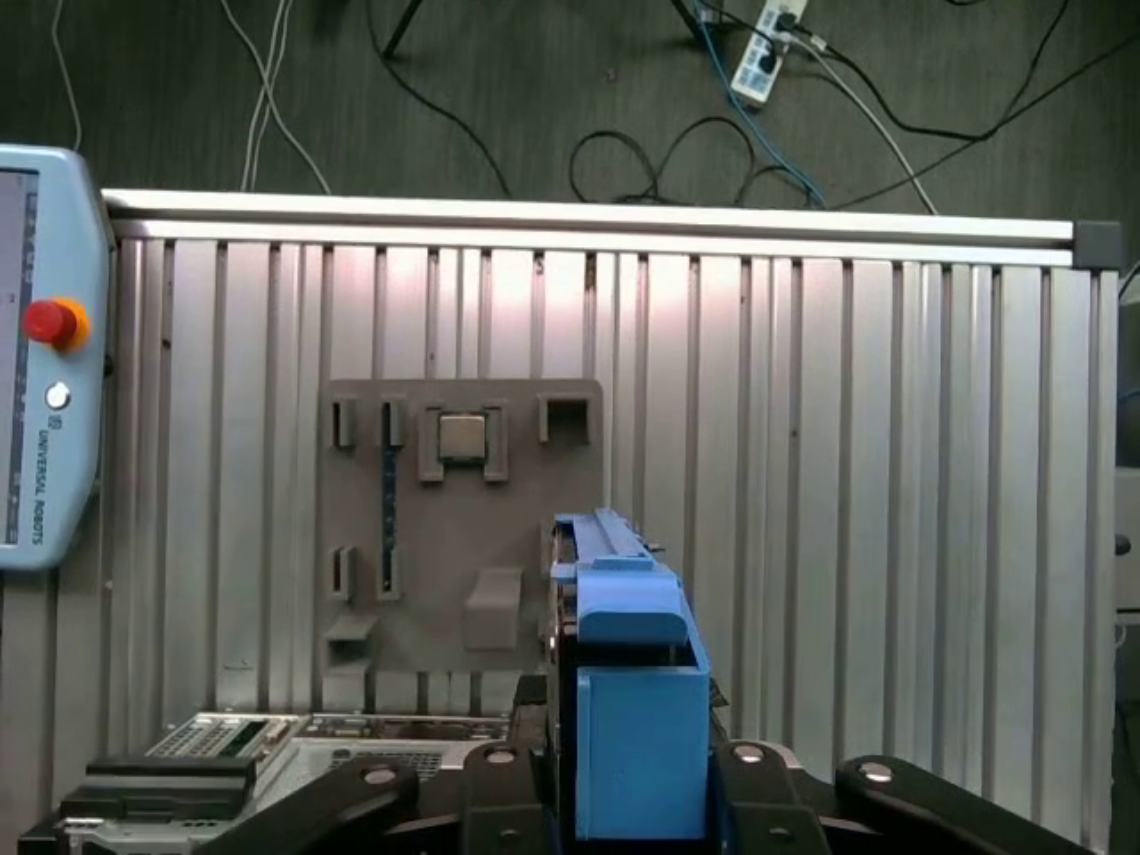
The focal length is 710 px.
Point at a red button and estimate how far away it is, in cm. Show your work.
Pixel: (48, 321)
Endpoints: (45, 342), (57, 301)
Span in pixels = √((57 - 45)² + (342 - 301)²) = 43 px
True span ≈ 2.9 cm
Depth = focal length × true span / span in pixels = 710 × 2.9 / 43 = 47.9 cm
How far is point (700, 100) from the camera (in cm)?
139.5
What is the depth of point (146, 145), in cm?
136.6
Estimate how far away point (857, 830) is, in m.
0.107
